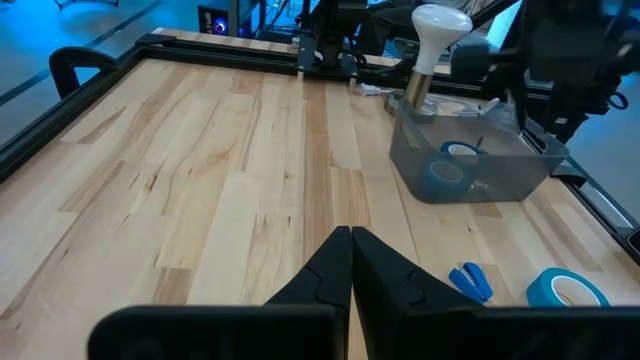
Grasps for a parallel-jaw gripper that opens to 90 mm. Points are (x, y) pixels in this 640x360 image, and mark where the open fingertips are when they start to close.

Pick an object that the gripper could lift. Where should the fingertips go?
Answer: [[452, 263], [486, 314]]

